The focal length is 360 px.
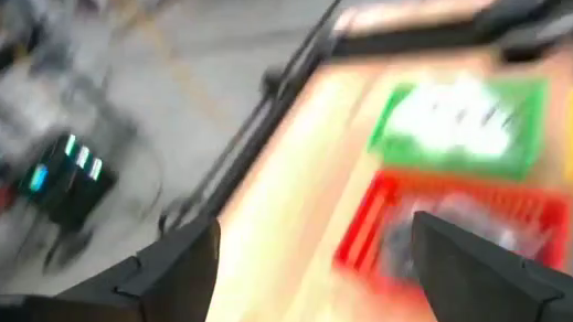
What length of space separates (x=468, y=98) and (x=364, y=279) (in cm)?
20.3

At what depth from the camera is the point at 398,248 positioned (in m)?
0.293

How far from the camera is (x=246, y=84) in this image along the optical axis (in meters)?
2.608

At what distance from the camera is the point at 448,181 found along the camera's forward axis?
1.032 feet

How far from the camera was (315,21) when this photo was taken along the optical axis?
2876mm

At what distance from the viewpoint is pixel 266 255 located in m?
0.408

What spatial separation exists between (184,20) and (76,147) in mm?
2756

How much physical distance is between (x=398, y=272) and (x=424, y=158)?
0.118m

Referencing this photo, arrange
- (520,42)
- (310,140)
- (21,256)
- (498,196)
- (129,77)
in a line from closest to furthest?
1. (520,42)
2. (498,196)
3. (310,140)
4. (21,256)
5. (129,77)

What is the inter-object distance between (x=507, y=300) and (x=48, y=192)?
249.9 cm

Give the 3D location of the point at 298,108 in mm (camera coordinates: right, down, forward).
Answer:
(20, -86, 586)

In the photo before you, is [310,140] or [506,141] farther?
[310,140]

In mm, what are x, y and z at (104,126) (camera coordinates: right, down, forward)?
(-1544, -295, 2995)

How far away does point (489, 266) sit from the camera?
0.072m

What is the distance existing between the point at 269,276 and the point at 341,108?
274mm

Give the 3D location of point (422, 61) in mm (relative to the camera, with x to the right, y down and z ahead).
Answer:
(204, -150, 539)

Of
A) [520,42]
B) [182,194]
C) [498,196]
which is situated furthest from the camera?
[182,194]

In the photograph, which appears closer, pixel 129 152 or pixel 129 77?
pixel 129 152

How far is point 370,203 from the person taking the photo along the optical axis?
0.338 m

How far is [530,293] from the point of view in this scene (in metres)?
0.062

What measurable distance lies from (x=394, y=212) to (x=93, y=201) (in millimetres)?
2395

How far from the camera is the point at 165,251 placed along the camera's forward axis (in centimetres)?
7.7

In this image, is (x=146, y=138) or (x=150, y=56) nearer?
(x=146, y=138)
